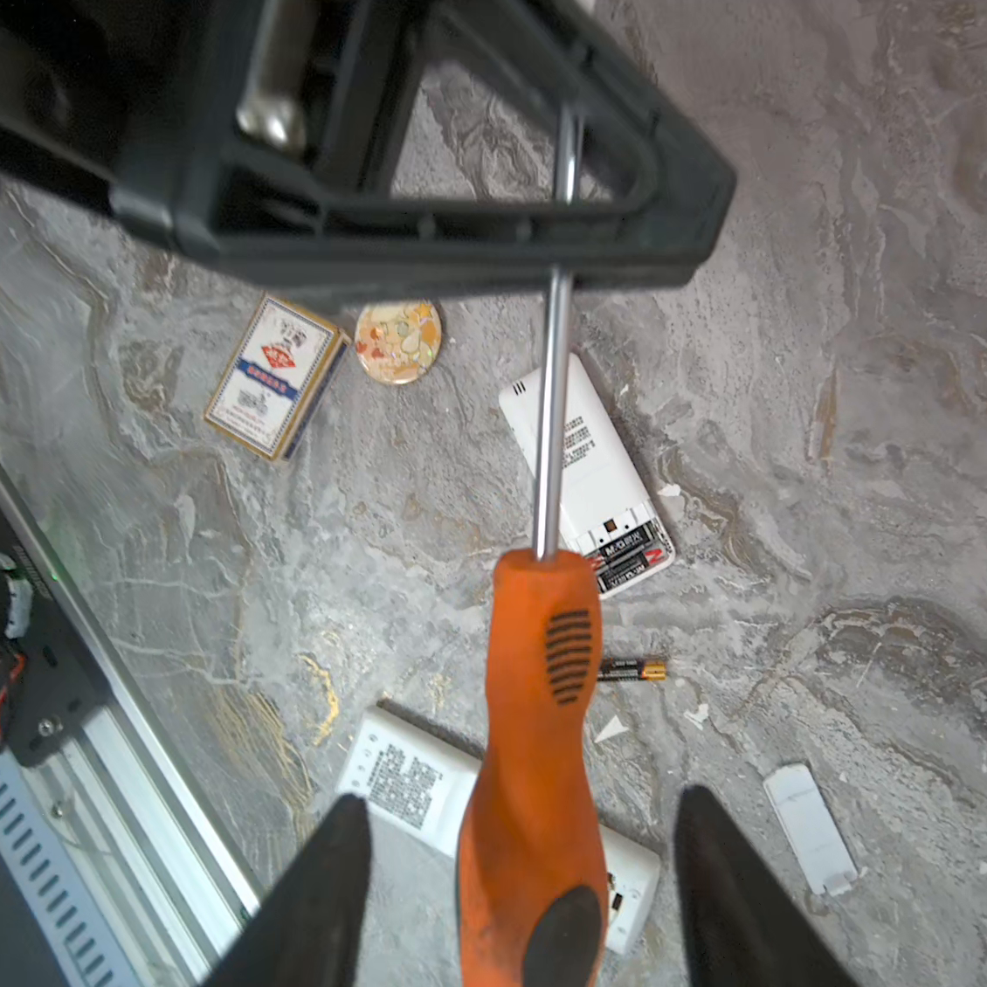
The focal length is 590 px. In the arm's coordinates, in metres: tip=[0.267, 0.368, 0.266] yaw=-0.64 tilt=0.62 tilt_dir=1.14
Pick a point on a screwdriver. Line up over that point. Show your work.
Screwdriver: pixel (528, 854)
Where the gripper would land: (519, 796)
Gap right in the image ~ 0.001 m
Gap up in the image ~ -0.009 m
Image right, in the arm's axes = (cos(yaw), sin(yaw)) = (cos(-0.64), sin(-0.64)) = (0.802, -0.597)
Image up, in the arm's axes = (-sin(yaw), cos(yaw)) = (0.597, 0.802)
Move = gap right * image right + gap up * image up = 0.001 * (0.802, -0.597) + (-0.009) * (0.597, 0.802) = (-0.005, -0.008) m
New position = tip + move = (0.267, 0.368) + (-0.005, -0.008) = (0.262, 0.360) m
Length of the move = sqrt((-0.005)**2 + (-0.008)**2) = 0.009 m
Lined up to begin with (within 0.02 m)? 0.009 < 0.02, so yes
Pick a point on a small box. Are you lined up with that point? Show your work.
Small box: pixel (284, 362)
Where the gripper would land: (519, 796)
Gap right in the image ~ -0.175 m
Gap up in the image ~ 0.161 m
Image right, in the arm's axes = (cos(yaw), sin(yaw)) = (cos(-0.64), sin(-0.64)) = (0.802, -0.597)
Image up, in the arm's axes = (-sin(yaw), cos(yaw)) = (0.597, 0.802)
Move = gap right * image right + gap up * image up = -0.175 * (0.802, -0.597) + 0.161 * (0.597, 0.802) = (-0.044, 0.234) m
New position = tip + move = (0.267, 0.368) + (-0.044, 0.234) = (0.223, 0.602) m
Length of the move = sqrt((-0.044)**2 + 0.234**2) = 0.238 m
Lined up (within 0.02 m)? 0.238 >= 0.02, so no
